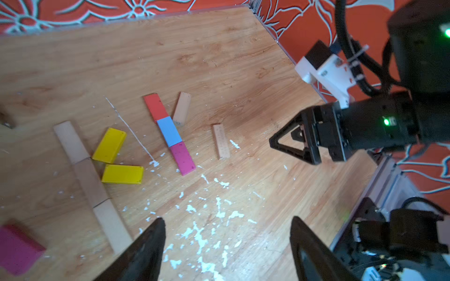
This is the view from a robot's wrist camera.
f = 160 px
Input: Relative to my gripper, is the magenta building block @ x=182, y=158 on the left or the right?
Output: left
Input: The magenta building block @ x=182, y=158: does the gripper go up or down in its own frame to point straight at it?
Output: down
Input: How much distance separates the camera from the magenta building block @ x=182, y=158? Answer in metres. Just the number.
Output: 0.313
